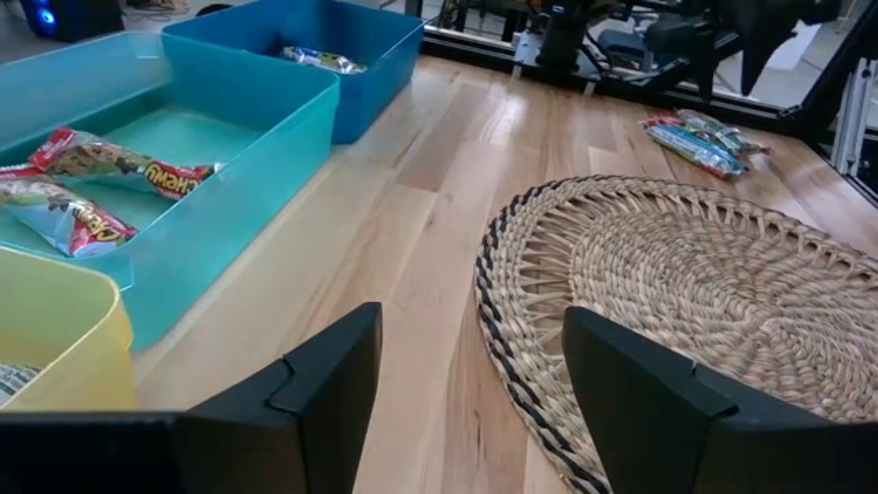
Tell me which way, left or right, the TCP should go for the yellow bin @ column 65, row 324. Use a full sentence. From the hand's current position, the yellow bin @ column 65, row 324 is to the left.
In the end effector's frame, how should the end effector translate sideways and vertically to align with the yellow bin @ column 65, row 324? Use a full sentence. The in-plane displacement from the gripper axis to the yellow bin @ column 65, row 324 amounts to 15.9 cm to the left and 3.1 cm down.
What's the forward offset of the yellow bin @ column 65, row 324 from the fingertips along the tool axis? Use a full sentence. Counting only the direction the gripper points, the yellow bin @ column 65, row 324 is ahead of the jaw tips by 5.6 cm.
